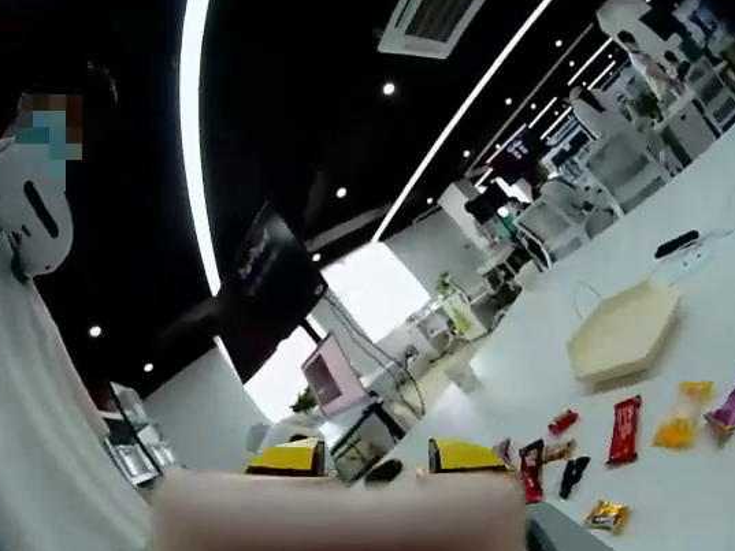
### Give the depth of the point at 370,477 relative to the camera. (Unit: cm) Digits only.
49.0

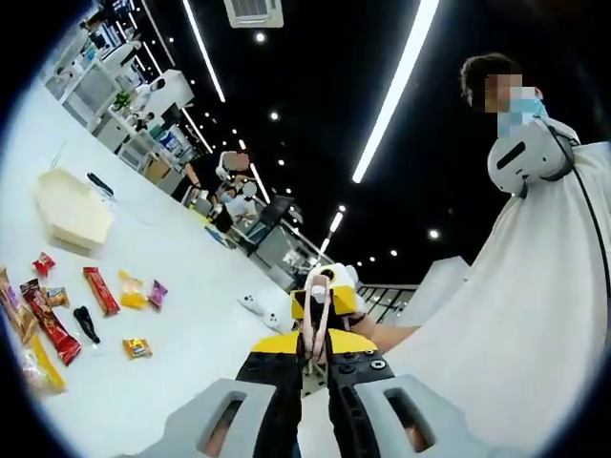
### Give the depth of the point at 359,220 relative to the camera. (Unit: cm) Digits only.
467.9

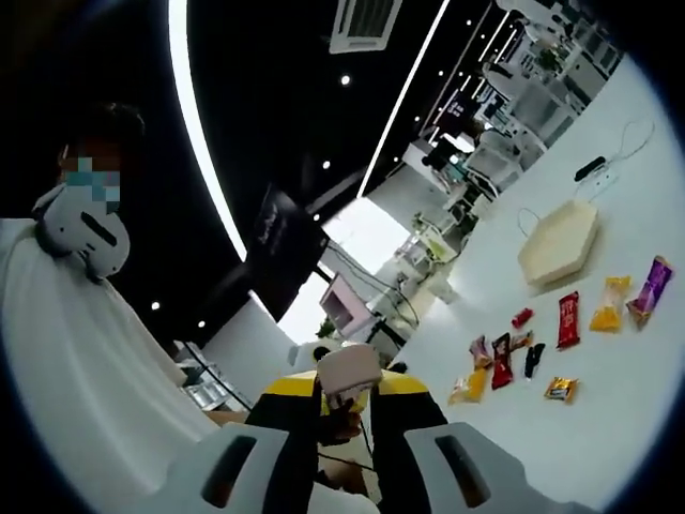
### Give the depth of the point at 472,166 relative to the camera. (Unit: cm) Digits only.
176.7

